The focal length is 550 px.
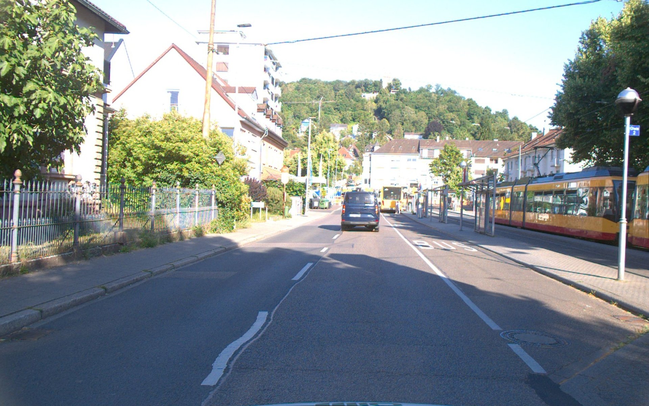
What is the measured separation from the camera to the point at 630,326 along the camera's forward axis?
7288mm

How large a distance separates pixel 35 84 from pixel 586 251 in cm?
1833

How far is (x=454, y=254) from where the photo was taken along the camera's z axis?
658 inches

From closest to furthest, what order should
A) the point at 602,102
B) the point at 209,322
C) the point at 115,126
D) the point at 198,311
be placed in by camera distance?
1. the point at 209,322
2. the point at 198,311
3. the point at 115,126
4. the point at 602,102

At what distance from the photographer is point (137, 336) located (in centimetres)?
642

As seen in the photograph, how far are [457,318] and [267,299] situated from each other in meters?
2.93

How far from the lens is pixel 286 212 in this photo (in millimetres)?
39507

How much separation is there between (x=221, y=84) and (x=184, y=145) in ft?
103

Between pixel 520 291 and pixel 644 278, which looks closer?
pixel 520 291

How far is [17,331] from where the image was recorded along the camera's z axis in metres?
6.69

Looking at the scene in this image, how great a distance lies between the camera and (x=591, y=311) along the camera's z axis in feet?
27.4

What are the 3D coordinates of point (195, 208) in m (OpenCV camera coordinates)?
(-5.54, 0.33, 22.46)

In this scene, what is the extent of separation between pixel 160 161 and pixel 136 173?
7.55 ft

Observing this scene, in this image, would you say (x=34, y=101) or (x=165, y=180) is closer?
(x=34, y=101)

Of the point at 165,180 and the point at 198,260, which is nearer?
the point at 198,260

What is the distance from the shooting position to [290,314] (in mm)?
7636

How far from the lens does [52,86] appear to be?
35.5 ft

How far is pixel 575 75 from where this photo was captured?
115 ft

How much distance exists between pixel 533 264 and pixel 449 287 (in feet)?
16.9

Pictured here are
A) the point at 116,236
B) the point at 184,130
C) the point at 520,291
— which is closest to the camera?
the point at 520,291

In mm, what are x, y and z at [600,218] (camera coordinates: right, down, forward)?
(12207, 785, 24606)

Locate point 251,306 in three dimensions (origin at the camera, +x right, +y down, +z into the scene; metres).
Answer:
(-1.17, 1.52, 8.21)

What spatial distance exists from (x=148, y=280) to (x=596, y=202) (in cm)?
2529
